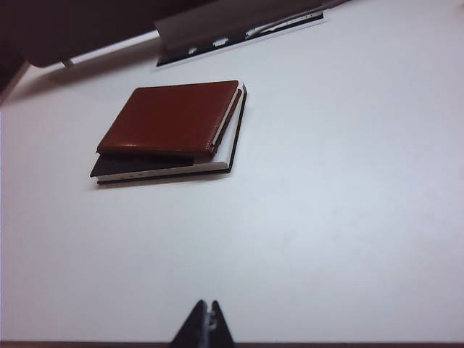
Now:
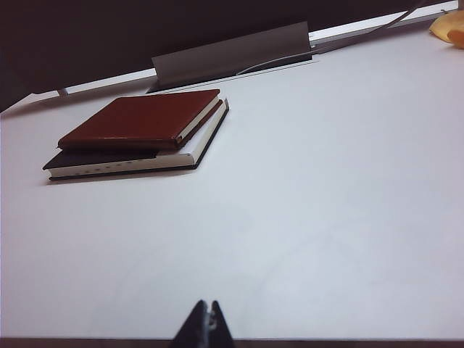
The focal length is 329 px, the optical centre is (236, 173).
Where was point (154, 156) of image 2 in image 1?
[191, 164]
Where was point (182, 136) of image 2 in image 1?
[213, 143]
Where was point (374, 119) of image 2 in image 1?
[392, 110]
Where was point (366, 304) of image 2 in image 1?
[390, 314]
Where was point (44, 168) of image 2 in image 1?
[91, 175]
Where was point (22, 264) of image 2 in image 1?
[106, 275]
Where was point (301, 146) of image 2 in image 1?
[325, 144]
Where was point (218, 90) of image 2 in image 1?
[237, 82]
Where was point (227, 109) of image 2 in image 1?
[245, 92]
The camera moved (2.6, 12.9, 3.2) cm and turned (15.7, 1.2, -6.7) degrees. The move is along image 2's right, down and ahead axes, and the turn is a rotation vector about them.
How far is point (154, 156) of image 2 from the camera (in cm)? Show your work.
In image 1: (191, 164)
Lens distortion: small
Corrected for the turn = (191, 164) rotated by (-15.7, -1.2, 6.7) degrees = (179, 250)
Shift in y = 250 - 156 = 94 px
Pixels from centre = 250 - 173 = 77 px
Depth = (focal length * move down - pixels from centre * move ahead) / shift = (329 * 12.9 - 77 * 3.2) / 94 = (4244.1 - 246.4) / 94 = 3997.7 / 94 = 42.5 cm
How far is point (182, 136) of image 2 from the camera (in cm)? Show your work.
In image 1: (213, 143)
Lens distortion: small
Corrected for the turn = (213, 143) rotated by (-15.7, -1.2, 6.7) degrees = (204, 231)
Shift in y = 231 - 136 = 95 px
Pixels from centre = 231 - 173 = 58 px
Depth = (focal length * move down - pixels from centre * move ahead) / shift = (329 * 12.9 - 58 * 3.2) / 95 = (4244.1 - 185.6) / 95 = 4058.5 / 95 = 42.7 cm
